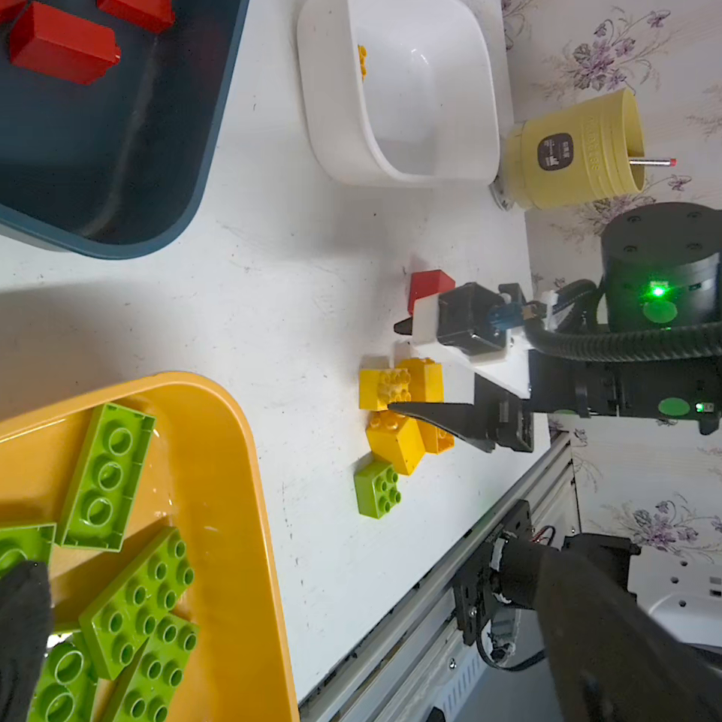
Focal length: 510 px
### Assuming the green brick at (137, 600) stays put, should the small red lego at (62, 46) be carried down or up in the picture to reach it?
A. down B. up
A

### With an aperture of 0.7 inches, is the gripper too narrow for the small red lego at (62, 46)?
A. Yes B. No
A

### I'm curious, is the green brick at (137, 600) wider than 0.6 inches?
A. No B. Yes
B

